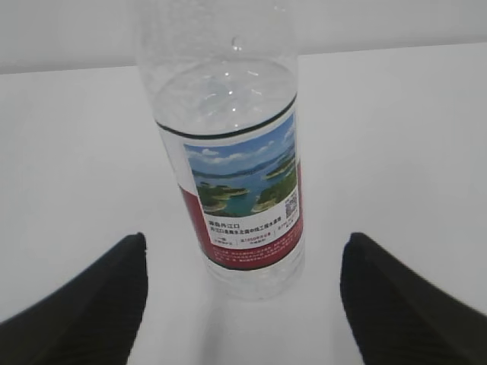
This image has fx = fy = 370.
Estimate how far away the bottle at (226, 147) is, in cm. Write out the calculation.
Physical size: about 5.6 cm
Opposite edges: (166, 150), (296, 145)
Apparent size = sqrt((296 - 166)^2 + (150 - 145)^2) = 130 px
Distance = focal length * physical size / apparent size = 370 * 5.6 / 130 = 15.9 cm
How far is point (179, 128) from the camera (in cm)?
14.5
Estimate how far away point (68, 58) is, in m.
0.50
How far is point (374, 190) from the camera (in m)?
0.28
